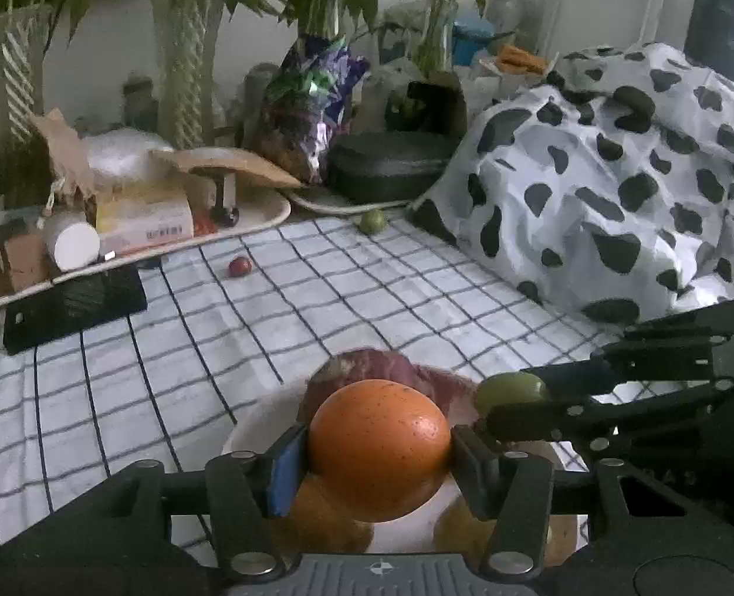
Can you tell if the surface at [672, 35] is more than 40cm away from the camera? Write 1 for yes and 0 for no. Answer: 1
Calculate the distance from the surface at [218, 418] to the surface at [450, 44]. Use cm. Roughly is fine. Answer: 75cm
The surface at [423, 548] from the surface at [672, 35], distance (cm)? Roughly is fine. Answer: 138cm
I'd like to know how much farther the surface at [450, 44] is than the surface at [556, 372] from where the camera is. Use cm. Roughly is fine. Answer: 51cm
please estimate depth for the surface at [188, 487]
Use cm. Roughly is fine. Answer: 9cm
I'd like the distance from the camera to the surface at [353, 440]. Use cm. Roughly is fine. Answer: 12cm
